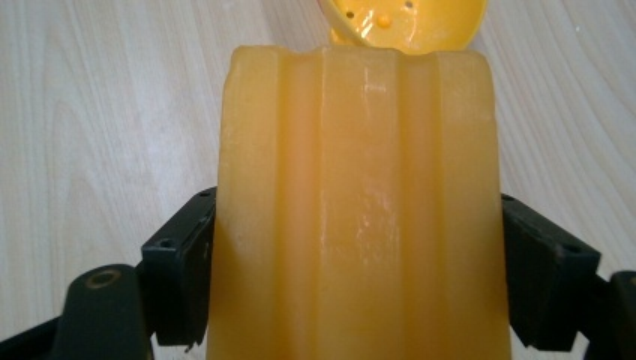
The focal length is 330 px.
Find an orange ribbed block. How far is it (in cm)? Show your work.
Location: (359, 275)
Endpoints: (218, 203), (498, 203)
Size in the image = 498 - 218 = 280 px
True size ~ 6.5 cm
Distance from the camera = focal length * true size / size in the image = 330 * 6.5 / 280 = 7.7 cm
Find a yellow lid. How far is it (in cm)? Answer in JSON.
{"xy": [417, 26], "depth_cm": 18.5}
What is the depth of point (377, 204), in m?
0.073
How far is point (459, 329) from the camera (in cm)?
7.1
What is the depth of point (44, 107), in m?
0.174
